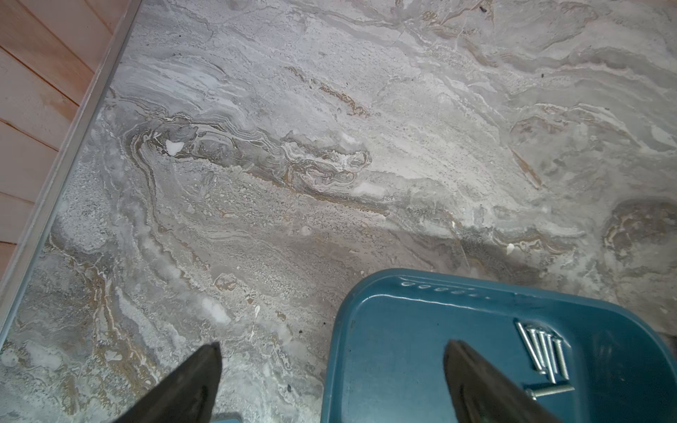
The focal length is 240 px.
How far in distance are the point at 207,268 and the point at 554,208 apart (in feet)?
1.231

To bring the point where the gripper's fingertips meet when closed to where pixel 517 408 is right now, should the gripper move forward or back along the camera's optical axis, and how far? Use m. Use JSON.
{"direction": "back", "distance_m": 0.035}

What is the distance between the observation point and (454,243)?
249mm

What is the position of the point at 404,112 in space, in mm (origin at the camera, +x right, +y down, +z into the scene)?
(87, -117, 288)

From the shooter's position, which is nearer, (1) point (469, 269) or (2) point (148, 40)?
(1) point (469, 269)

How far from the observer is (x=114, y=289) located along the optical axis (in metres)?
0.232

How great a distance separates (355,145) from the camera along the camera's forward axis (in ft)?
0.904

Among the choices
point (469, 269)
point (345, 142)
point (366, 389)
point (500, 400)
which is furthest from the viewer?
point (345, 142)

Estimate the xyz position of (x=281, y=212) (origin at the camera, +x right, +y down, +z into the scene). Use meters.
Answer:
(-0.055, -0.003, 0.254)

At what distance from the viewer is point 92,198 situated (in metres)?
0.256

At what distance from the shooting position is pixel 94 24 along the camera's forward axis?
333mm

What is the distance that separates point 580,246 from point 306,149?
0.310m

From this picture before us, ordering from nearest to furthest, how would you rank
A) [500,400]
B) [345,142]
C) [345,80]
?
[500,400] → [345,142] → [345,80]

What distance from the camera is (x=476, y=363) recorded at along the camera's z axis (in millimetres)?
78

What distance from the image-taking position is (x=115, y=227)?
0.813 ft

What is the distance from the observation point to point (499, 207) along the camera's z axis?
0.852 feet

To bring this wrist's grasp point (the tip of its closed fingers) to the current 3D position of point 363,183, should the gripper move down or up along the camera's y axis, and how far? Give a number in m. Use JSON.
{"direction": "up", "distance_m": 0.084}

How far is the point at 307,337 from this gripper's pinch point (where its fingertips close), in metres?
0.143

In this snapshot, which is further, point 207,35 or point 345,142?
point 207,35

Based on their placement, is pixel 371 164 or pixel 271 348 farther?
pixel 371 164

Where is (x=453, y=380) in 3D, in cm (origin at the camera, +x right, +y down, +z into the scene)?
(4.6, 5.9, 9.1)

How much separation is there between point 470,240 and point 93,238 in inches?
15.41

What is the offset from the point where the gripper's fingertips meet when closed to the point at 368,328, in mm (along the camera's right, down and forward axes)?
(33, 49, 129)

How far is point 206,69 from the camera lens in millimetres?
300

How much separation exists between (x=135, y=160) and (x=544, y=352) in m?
0.458

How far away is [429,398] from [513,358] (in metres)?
0.088

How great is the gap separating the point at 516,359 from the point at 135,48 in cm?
54.6
